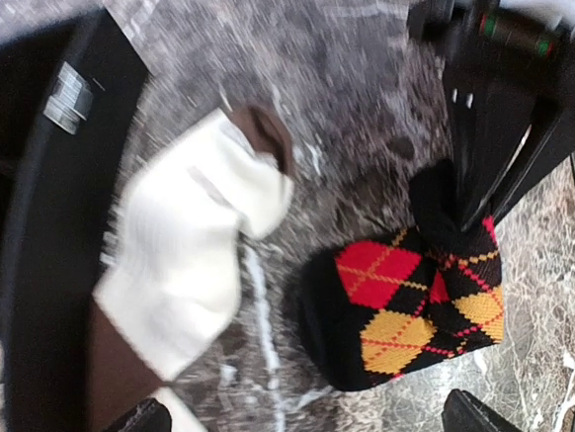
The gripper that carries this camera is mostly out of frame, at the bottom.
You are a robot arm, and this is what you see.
- How far does the arm still need to advance before the fingertips are even with the argyle sock near (394, 303)? Report lengths in millimeters.
- 72 mm.
- Find the left/right offset of the argyle sock near (394, 303) relative to the tips of the gripper. Report lengths in millimeters.
- 44 mm right.
